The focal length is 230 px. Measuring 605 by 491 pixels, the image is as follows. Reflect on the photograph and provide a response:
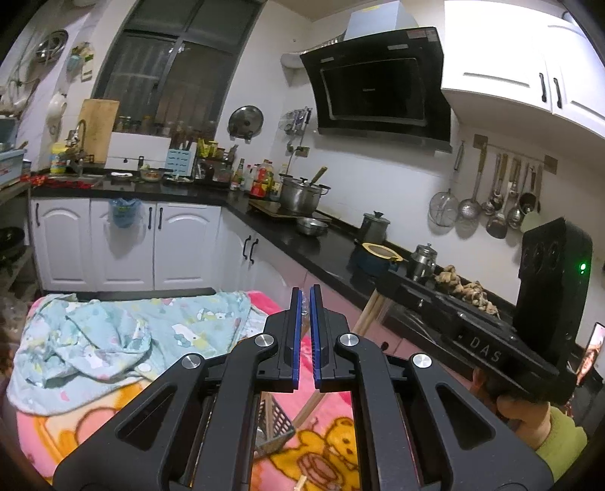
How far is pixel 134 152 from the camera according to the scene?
1.286 meters

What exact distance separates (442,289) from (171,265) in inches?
56.44

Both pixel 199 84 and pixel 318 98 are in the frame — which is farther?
pixel 199 84

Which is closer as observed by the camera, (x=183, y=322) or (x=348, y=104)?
(x=183, y=322)

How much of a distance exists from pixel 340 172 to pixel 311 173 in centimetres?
26.7

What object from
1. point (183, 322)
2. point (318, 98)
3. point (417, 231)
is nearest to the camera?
point (183, 322)

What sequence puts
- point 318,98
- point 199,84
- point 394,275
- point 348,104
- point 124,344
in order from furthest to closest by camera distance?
point 199,84, point 318,98, point 348,104, point 124,344, point 394,275

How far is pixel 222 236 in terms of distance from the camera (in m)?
1.366

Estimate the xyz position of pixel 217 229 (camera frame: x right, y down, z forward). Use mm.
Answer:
(-527, -65, 1378)

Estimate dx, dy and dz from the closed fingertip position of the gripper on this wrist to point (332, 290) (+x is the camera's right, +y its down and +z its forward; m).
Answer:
(0.091, 0.118, 0.561)

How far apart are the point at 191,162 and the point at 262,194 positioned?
64.0 centimetres

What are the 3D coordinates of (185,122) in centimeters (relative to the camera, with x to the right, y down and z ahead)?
(-92.7, -93.8, 151.0)

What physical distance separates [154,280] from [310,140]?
4.769 feet

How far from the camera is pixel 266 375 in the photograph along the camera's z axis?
6.3cm

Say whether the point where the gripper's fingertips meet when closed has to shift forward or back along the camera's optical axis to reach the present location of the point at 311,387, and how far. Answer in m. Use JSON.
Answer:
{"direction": "forward", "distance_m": 0.319}

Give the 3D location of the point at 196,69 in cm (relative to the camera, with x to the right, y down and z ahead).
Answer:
(-87.5, -140.6, 138.6)

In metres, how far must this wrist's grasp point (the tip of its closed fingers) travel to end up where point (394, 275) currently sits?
0.070

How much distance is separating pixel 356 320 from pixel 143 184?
1369 mm

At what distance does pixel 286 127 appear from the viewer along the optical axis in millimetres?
1777

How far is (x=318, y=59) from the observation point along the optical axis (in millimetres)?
1047

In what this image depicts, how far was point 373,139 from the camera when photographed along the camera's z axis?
1213 mm

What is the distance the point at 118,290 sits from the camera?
1.088m

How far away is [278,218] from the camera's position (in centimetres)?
108.2

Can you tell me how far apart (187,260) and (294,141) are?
119.0cm

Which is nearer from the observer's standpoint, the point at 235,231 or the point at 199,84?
the point at 235,231

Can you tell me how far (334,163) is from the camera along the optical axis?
56.68 inches

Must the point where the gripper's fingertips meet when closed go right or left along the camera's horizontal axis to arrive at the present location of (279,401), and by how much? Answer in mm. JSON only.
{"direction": "left", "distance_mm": 46}
